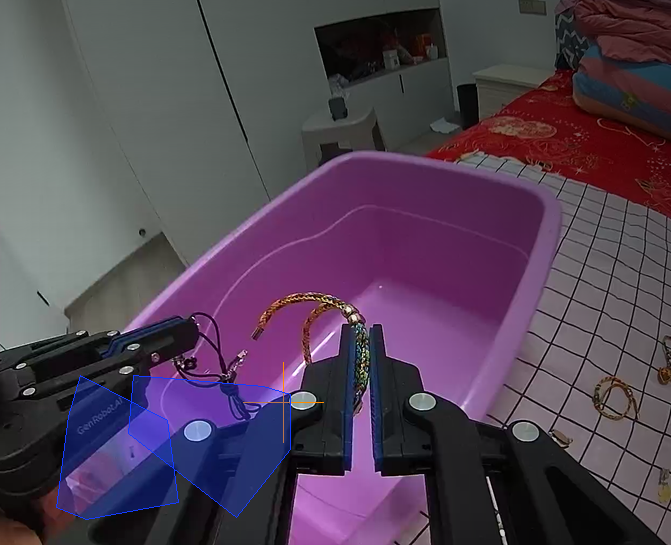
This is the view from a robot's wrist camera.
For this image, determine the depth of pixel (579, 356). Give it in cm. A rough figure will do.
approx. 29cm

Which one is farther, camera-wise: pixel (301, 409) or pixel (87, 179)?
pixel (87, 179)

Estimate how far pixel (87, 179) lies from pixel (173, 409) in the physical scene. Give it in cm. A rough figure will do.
approx. 185cm

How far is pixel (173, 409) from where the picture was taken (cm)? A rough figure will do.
approx. 27cm

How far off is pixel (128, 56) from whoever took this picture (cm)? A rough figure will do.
approx. 88cm

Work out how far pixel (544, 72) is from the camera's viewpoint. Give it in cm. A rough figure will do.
approx. 132cm

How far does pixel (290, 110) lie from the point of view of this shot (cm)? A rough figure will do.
approx. 143cm

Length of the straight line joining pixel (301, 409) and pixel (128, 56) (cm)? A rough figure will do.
approx. 143cm

